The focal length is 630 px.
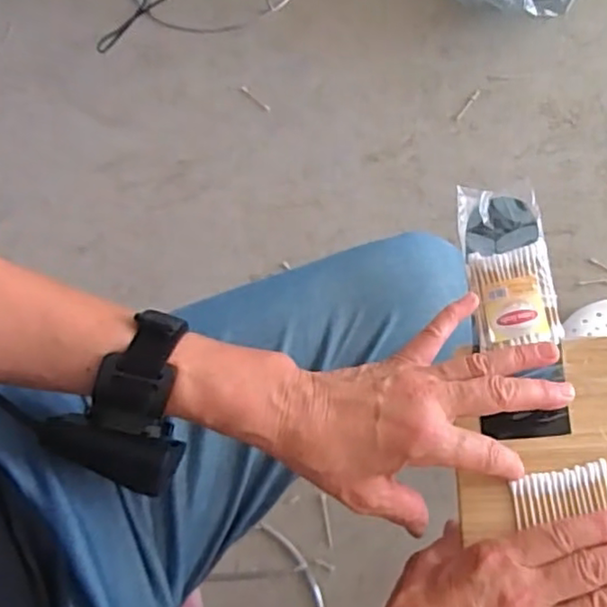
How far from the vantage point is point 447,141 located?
1086mm

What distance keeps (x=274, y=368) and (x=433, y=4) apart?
1.092 metres

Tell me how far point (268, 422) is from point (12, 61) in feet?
3.930

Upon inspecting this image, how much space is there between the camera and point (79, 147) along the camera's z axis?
3.998 feet

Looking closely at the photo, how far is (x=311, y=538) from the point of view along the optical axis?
0.897 meters

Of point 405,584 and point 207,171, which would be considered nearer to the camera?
point 405,584

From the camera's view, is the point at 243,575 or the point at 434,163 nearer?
the point at 243,575

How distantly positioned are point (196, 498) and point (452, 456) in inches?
7.10

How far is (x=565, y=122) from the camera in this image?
105.5 cm

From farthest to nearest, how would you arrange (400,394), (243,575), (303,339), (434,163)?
1. (434,163)
2. (243,575)
3. (303,339)
4. (400,394)

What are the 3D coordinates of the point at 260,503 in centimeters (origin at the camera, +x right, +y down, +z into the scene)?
(-2.4, 14.2, 48.1)

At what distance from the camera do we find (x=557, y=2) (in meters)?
1.070

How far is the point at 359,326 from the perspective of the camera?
1.566 feet

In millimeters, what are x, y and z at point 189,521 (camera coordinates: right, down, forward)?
(-66, 139, 443)

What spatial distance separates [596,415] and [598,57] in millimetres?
955

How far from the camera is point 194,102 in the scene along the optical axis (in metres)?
1.220

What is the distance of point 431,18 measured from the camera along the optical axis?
1.212m

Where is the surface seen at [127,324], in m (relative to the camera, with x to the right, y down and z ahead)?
(-0.087, 0.010, 0.369)

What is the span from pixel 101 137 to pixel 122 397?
946 millimetres

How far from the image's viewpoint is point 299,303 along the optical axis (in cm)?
48.5

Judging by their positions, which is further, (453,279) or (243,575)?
(243,575)

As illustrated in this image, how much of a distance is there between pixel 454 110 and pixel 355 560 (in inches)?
29.83

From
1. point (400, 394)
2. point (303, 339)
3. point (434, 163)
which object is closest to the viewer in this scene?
point (400, 394)
